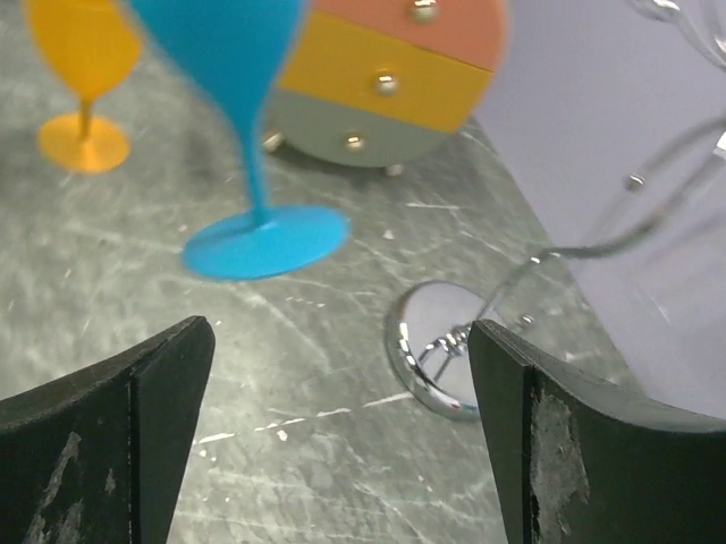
Is pixel (x=53, y=459) nearer than 3.2 centimetres to the camera or not?
a) Yes b) No
b
What distance separates pixel (x=433, y=421) from the camera?
a) 78.6 centimetres b) 14.0 centimetres c) 24.9 centimetres d) 44.2 centimetres
d
How far off is pixel (x=415, y=113) from pixel (x=90, y=209)?
a) 5.6 centimetres b) 18.1 centimetres c) 10.1 centimetres d) 32.3 centimetres
d
Which is the far one, pixel (x=95, y=24) or pixel (x=492, y=435)?
a) pixel (x=492, y=435) b) pixel (x=95, y=24)
b
